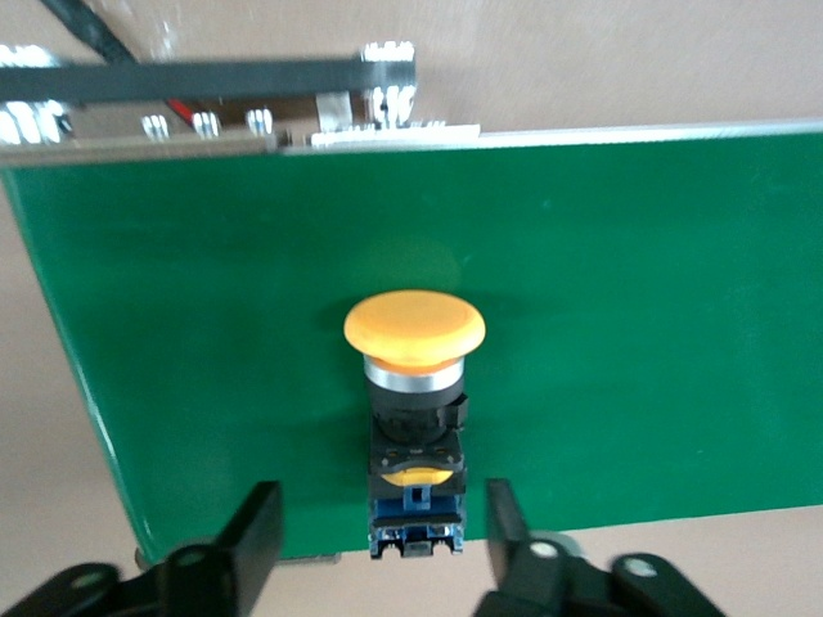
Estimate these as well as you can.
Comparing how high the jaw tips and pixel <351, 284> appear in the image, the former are lower.
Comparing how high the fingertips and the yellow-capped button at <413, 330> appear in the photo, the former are lower.
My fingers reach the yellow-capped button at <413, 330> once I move 10 millimeters to the right, 60 millimeters up and 21 millimeters back.
